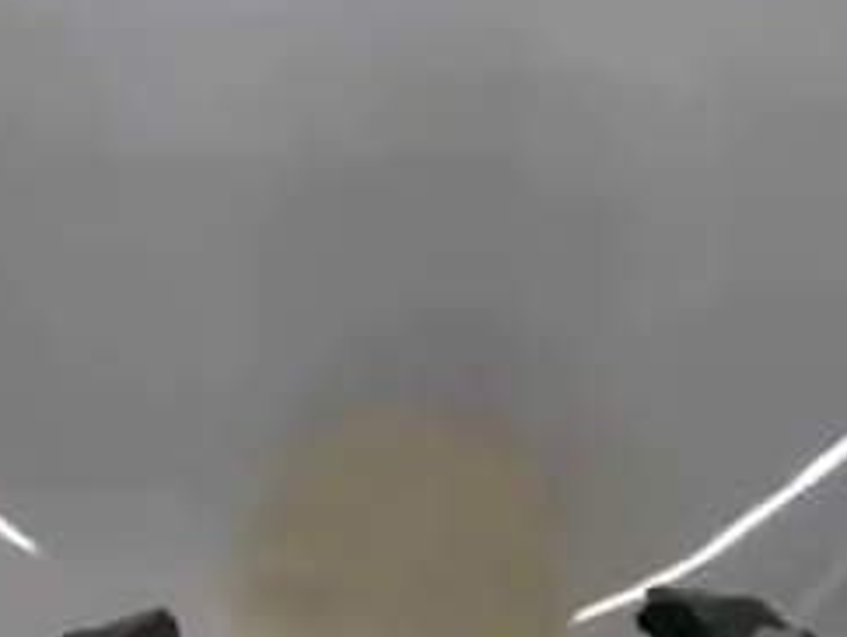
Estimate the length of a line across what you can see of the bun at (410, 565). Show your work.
Actual size ≈ 8.3 cm
Edge pixels: (241, 573), (566, 558)
Size in the image = √((566 − 241)² + (573 − 558)²) = 325 px
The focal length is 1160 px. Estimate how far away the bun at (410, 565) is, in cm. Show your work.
Distance from the camera = focal length × actual size ÷ size in the image = 1160 × 8.3 ÷ 325 = 29.6 cm
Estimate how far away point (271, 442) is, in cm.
29.4
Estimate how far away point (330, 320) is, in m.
0.297
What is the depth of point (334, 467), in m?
0.294
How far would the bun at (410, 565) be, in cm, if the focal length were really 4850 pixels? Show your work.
Distance from the camera = focal length × actual size ÷ size in the image = 4850 × 8.3 ÷ 325 = 123.9 cm
